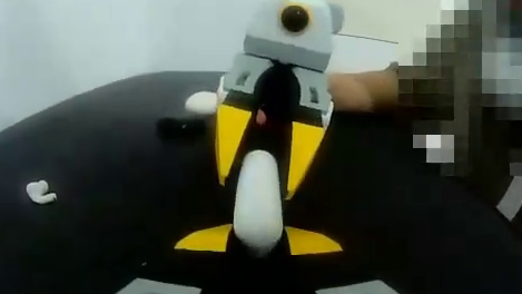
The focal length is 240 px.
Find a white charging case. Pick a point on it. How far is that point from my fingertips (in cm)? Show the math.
Where the fingertips would meet: pixel (255, 210), depth: about 12.4 cm
White charging case: pixel (257, 198), depth: about 10.2 cm
Forward = object depth - fingertip depth = 10.2 - 12.4 = -2.2 cm
Right of the fingertips: about 0.2 cm
Down from the fingertips: about -1.5 cm
Total distance = sqrt(forward^2 + right^2 + down^2) = sqrt((-2.2)^2 + 0.2^2 + (-1.5)^2) = 2.7 cm
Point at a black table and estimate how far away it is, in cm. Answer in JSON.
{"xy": [96, 168], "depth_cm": 17.4}
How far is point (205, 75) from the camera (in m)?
0.69
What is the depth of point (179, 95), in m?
0.44
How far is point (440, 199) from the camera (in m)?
0.14
